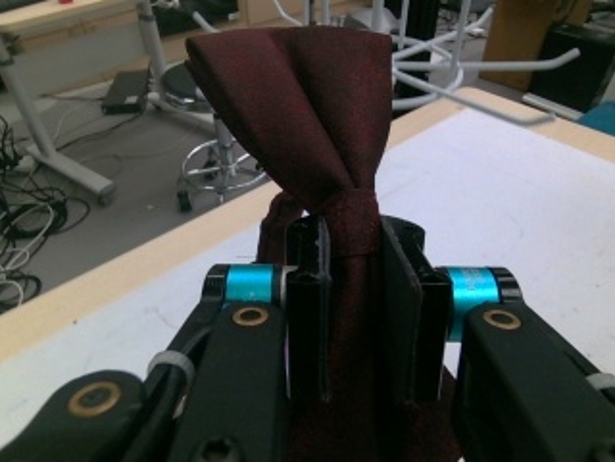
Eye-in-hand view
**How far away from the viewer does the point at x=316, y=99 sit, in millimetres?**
112 mm

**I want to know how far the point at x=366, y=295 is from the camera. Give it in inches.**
3.9 in

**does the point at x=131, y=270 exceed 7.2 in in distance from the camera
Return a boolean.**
true

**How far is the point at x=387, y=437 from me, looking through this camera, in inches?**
3.7 in

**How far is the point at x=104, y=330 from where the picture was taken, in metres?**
0.350 m

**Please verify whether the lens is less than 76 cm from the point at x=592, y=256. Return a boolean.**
true

